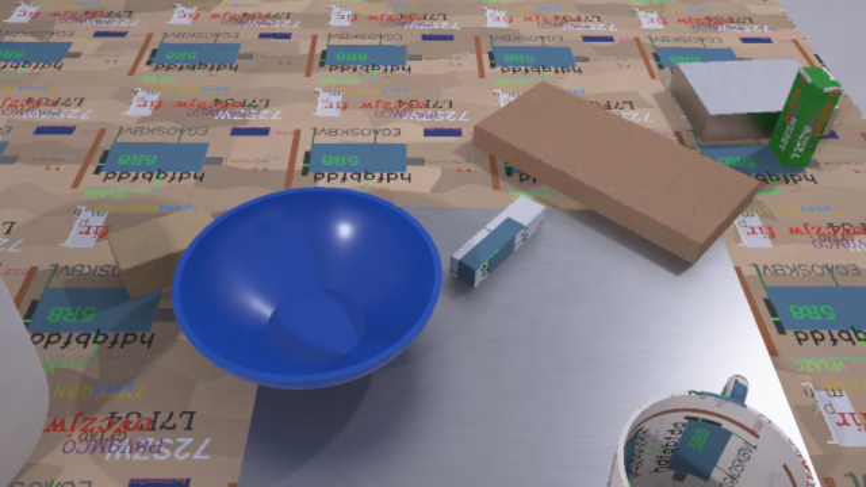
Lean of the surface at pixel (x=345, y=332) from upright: 90 degrees
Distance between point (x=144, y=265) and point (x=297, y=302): 100 mm
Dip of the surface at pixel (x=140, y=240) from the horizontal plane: 0 degrees
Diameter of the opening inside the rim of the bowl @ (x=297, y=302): 149 mm
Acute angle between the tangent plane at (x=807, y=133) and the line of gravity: 0 degrees
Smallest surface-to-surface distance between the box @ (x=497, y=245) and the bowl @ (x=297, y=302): 34 mm
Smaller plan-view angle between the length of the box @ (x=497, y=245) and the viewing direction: 38 degrees
